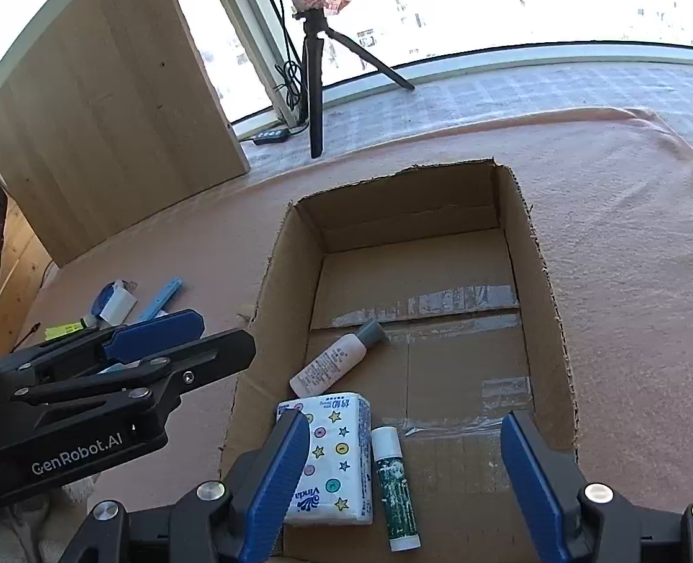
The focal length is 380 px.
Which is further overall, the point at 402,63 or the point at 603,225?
the point at 402,63

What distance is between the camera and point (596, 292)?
222 mm

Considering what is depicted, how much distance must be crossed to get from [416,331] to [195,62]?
446 mm

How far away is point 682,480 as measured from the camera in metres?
0.128

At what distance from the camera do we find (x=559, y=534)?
5.5cm

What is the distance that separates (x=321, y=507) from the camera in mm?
171

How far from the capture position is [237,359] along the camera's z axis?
16.3 cm

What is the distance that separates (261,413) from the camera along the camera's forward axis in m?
0.216

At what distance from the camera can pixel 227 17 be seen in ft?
1.580

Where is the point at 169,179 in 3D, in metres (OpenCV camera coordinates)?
(-0.279, -0.161, 0.539)

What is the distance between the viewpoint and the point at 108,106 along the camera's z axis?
1.511 feet

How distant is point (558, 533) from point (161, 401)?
127 mm

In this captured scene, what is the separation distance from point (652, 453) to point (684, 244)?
172mm

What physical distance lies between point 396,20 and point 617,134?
0.375 metres

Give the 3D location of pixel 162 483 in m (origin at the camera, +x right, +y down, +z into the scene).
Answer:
(-0.159, 0.159, 0.258)

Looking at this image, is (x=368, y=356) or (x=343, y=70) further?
(x=343, y=70)

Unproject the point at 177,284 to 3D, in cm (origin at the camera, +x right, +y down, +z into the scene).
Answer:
(-18.7, 0.0, 39.3)

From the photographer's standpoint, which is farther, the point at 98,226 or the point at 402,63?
the point at 98,226

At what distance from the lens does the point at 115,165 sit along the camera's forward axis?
0.527 metres

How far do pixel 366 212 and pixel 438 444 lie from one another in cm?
18.1

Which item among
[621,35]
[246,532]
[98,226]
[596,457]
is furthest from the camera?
[98,226]

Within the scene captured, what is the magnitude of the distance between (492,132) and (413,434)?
1.076 ft

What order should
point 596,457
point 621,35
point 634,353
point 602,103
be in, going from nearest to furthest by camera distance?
point 596,457 < point 634,353 < point 602,103 < point 621,35
